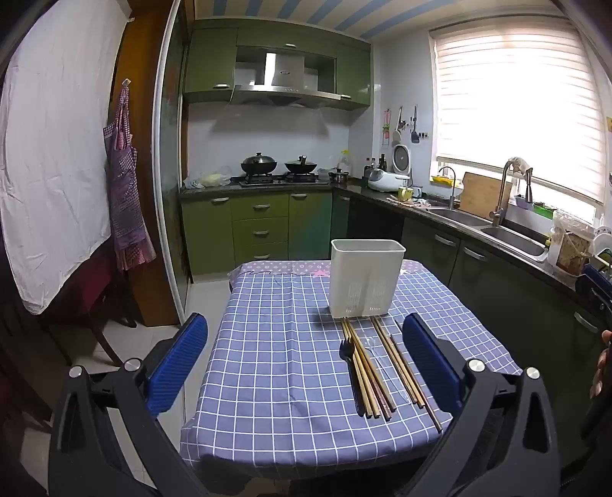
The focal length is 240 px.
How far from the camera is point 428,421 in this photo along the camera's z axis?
0.243m

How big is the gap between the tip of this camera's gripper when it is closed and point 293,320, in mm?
369

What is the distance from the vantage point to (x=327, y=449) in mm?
221

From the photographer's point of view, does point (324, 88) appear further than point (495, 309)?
Yes

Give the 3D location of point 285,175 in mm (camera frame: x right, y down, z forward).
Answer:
(-182, -753, 2266)

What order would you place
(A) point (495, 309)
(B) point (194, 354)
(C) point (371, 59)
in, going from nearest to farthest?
1. (B) point (194, 354)
2. (A) point (495, 309)
3. (C) point (371, 59)

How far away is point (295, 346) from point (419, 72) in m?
2.219

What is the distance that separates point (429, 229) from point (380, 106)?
161.0cm

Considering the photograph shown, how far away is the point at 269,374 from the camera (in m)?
0.345

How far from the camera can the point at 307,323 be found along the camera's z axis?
1.552ft

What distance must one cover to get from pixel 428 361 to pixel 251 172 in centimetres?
205.4

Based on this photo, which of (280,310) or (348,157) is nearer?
(280,310)

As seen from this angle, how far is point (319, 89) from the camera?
205.9cm

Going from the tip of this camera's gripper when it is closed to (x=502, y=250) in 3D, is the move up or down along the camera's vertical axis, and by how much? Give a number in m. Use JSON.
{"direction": "up", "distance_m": 0.036}

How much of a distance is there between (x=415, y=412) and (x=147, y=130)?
148.9 centimetres

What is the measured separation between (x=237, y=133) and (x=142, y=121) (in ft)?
4.105

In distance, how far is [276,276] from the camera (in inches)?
25.74

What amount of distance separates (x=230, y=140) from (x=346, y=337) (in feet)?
7.170

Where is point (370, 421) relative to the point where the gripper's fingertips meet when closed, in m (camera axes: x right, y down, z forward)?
(0.095, 0.208, 0.129)

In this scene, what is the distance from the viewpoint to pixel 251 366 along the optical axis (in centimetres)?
35.9

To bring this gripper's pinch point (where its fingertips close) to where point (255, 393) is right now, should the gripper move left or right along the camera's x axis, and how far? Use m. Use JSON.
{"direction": "left", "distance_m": 0.074}

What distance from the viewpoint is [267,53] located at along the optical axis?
5.149 feet

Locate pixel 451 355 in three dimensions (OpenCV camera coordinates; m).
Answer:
(0.057, 0.041, 0.071)

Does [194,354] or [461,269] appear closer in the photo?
[194,354]

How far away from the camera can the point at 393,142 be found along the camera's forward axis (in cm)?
192.3

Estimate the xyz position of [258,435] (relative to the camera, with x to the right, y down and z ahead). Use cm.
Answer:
(-6.1, 24.7, 23.9)

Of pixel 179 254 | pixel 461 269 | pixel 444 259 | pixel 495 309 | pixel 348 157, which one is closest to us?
pixel 495 309
